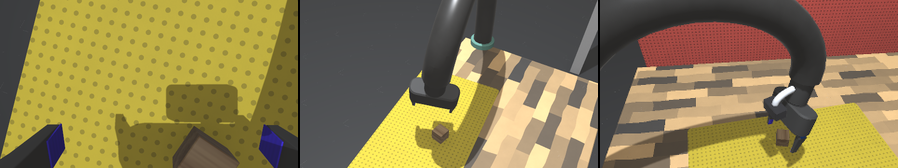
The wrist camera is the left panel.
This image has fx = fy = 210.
Before grasping the block, what lateral and vertical alignment move is needed? Answer in a sentence.
Aligning the claw with the block in the end effector's frame takes 3.2 cm right and 3.7 cm down.
How much further along its pointing direction must the tool tip go to reach the level of the block? Answer in a sentence.
Moving straight along its axis, the tool tip reaches the level of the block after 3.7 cm.
